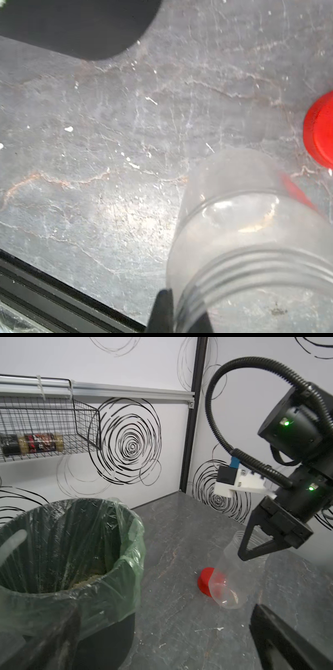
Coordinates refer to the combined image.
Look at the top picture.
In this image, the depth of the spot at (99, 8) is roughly 223 mm.
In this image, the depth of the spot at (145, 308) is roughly 347 mm.
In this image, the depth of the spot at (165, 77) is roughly 301 mm.
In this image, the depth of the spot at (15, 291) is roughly 416 mm.
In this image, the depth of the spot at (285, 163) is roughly 270 mm.
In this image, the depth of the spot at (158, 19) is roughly 294 mm.
